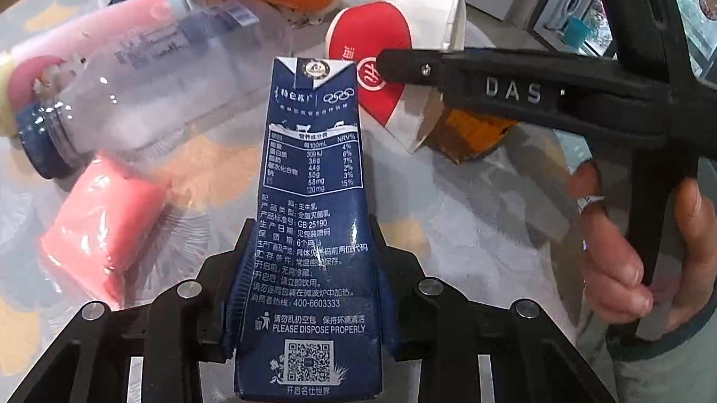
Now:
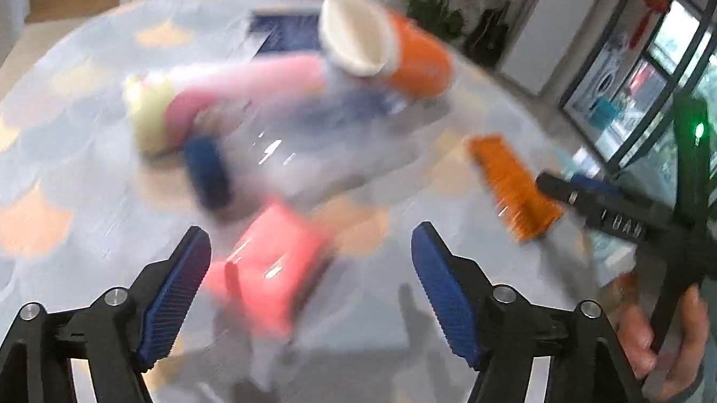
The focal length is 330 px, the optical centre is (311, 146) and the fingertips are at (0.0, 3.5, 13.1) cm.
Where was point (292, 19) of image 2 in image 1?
out of view
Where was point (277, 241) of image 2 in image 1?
[94, 195]
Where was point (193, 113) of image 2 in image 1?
[32, 81]
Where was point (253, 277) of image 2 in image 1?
[73, 240]
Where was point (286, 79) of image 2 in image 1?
[125, 20]
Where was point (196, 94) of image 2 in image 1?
[32, 59]
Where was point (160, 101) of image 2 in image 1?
[3, 77]
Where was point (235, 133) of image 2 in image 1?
[66, 90]
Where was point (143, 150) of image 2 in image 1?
[5, 132]
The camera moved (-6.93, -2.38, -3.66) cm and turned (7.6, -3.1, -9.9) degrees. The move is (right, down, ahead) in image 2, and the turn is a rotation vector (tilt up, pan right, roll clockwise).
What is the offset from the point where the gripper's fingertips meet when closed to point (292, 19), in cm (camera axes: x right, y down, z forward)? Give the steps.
Match in image 1: out of view, so can't triangulate
Depth ~ 23.7 cm
Right of the camera ~ -1.5 cm
Down from the camera ~ -9.6 cm
From the fingertips = (right, down, depth) - fingertips = (-1.5, -9.6, 23.7) - (0.0, 3.5, 13.1) = (-1.5, -13.1, 10.6) cm
Between the fingers? no
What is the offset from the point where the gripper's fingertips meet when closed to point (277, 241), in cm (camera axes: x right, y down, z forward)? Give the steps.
Match in image 1: (94, 195)
Lens distortion: too large to triangulate
Depth ~ 15.1 cm
Right of the camera ~ -1.6 cm
Down from the camera ~ 4.5 cm
From the fingertips = (right, down, depth) - fingertips = (-1.6, 4.5, 15.1) - (0.0, 3.5, 13.1) = (-1.6, 1.0, 2.0) cm
Between the fingers? no
